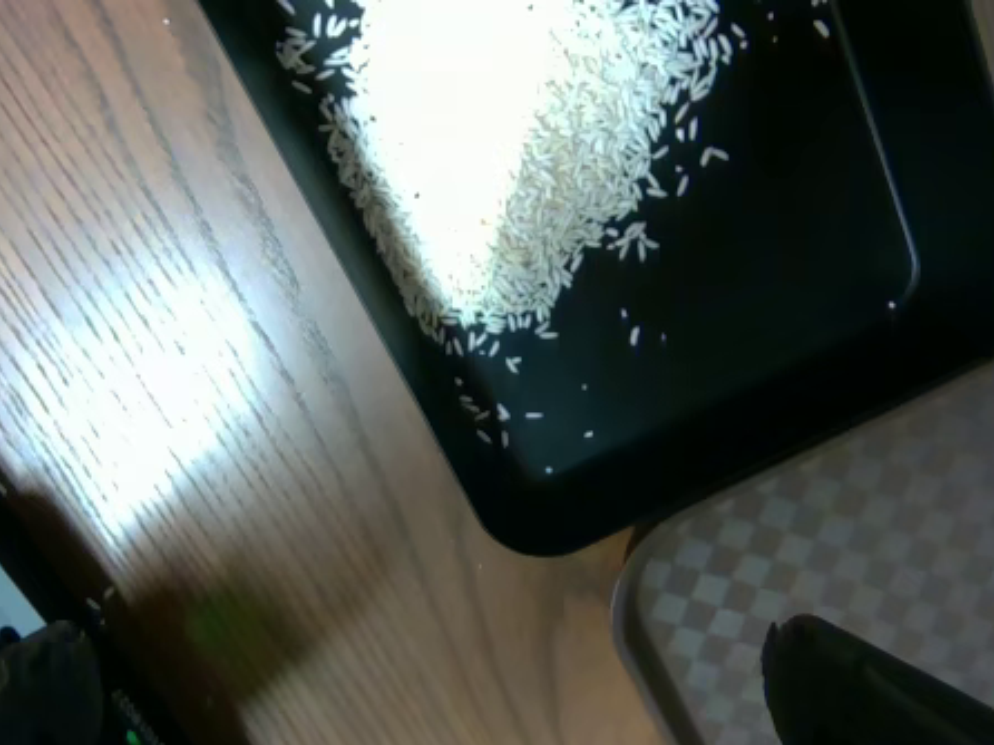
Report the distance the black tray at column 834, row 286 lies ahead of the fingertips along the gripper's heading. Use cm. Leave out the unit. 17.5
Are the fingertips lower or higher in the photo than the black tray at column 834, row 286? lower
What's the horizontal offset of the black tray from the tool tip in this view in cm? right by 14.3
